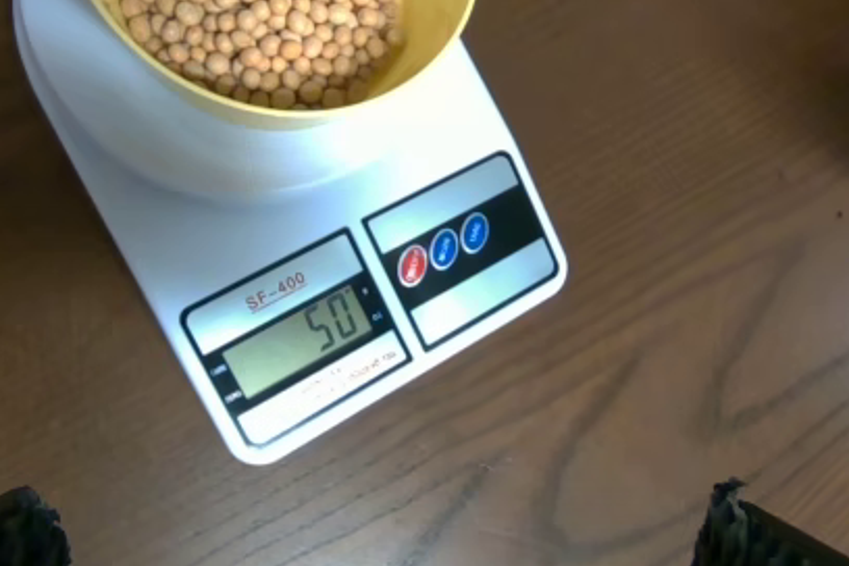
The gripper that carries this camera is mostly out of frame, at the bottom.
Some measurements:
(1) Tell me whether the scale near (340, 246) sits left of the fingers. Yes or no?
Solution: Yes
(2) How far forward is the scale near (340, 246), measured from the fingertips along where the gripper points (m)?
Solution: Roughly 0.158 meters
